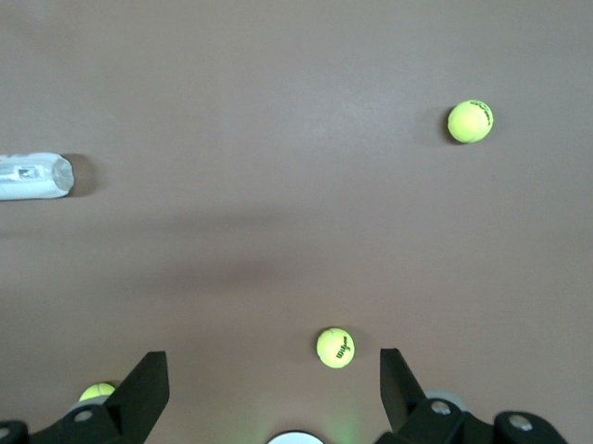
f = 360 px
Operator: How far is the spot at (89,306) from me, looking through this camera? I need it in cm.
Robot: 69.1 centimetres
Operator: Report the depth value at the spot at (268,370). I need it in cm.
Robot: 71.2 centimetres
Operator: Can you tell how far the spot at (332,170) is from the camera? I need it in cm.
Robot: 63.6 centimetres
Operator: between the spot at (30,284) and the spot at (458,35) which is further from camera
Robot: The spot at (30,284)
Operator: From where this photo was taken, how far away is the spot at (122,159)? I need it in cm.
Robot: 63.8 centimetres
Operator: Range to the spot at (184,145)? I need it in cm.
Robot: 63.2 centimetres
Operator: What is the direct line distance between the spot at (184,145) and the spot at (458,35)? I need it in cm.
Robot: 49.8 centimetres
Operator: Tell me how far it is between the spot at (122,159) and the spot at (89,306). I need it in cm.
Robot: 29.4 centimetres
